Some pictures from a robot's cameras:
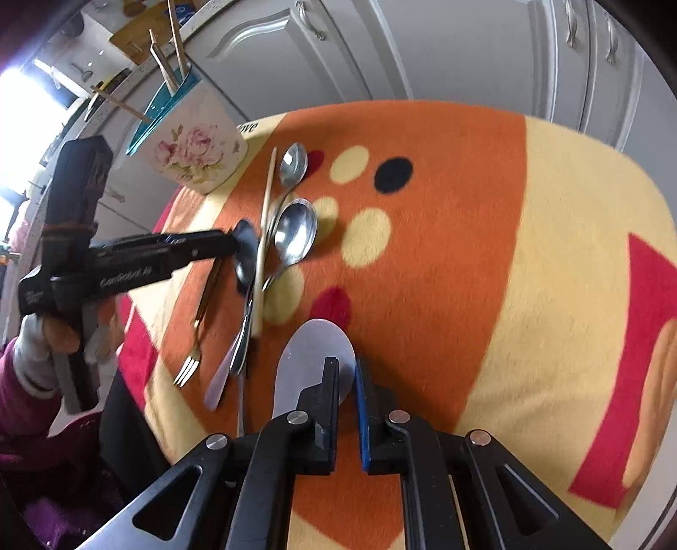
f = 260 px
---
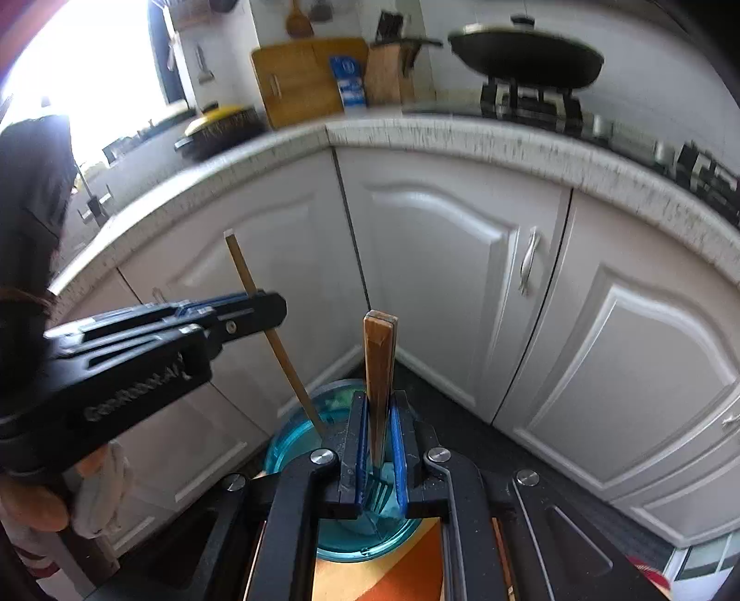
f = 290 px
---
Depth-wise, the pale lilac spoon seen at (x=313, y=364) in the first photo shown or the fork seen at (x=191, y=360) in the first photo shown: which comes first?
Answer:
the pale lilac spoon
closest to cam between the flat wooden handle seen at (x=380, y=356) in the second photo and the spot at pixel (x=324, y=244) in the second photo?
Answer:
the flat wooden handle seen at (x=380, y=356) in the second photo
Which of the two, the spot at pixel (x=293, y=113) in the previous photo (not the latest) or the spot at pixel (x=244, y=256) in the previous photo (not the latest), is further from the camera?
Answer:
the spot at pixel (x=293, y=113) in the previous photo (not the latest)
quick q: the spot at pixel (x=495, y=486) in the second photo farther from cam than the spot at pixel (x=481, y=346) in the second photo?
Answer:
nope
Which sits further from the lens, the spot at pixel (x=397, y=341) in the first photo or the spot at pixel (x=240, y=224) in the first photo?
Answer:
the spot at pixel (x=240, y=224) in the first photo
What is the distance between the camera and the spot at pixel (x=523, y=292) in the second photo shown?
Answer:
approximately 39.0 centimetres
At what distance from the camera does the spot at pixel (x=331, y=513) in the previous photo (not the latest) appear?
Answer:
approximately 11.1 centimetres
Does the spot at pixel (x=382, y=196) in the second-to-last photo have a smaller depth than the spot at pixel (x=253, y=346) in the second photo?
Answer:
yep
